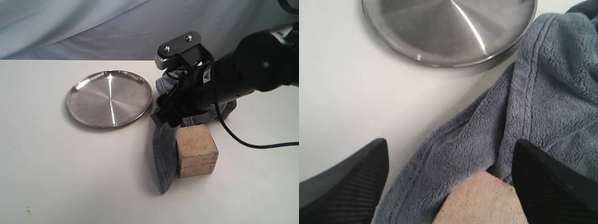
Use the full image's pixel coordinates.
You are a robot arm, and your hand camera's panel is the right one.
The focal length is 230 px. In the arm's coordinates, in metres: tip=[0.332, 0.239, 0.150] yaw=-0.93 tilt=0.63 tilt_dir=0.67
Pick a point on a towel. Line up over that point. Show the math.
Towel: pixel (532, 102)
Spot straight below the gripper: (449, 167)
Gap right in the picture ≈ 0.084 m
Gap up in the picture ≈ 0.064 m
Picture right, in the arm's axes = (cos(yaw), sin(yaw)) = (cos(-0.93), sin(-0.93)) = (0.598, -0.802)
Picture up, in the arm's axes = (-sin(yaw), cos(yaw)) = (0.802, 0.598)
Move = gap right × picture right + gap up × picture up = 0.084 × (0.598, -0.802) + 0.064 × (0.802, 0.598) = (0.102, -0.029) m
Target = tip + move = (0.332, 0.239) + (0.102, -0.029) = (0.434, 0.210) m
Distance to move = √(0.102² + (-0.029)²) = 0.106 m
Lined up before the move (within 0.02 m)? 0.106 ≥ 0.02, so no
